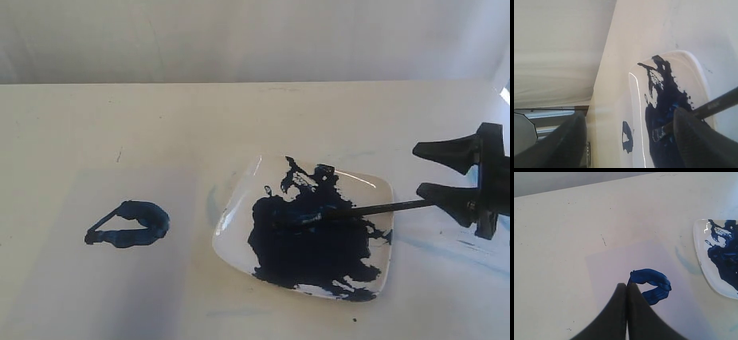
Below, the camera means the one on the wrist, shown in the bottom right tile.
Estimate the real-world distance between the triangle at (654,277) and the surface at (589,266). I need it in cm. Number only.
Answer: 16.4
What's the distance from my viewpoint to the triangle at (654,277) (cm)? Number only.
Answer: 43.9
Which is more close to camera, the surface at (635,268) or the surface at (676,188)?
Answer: surface at (635,268)
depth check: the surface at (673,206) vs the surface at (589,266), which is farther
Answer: surface at (673,206)
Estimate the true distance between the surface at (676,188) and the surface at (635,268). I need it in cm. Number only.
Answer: 37.7
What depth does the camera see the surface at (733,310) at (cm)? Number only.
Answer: 39.9
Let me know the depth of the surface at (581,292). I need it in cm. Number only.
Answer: 41.3
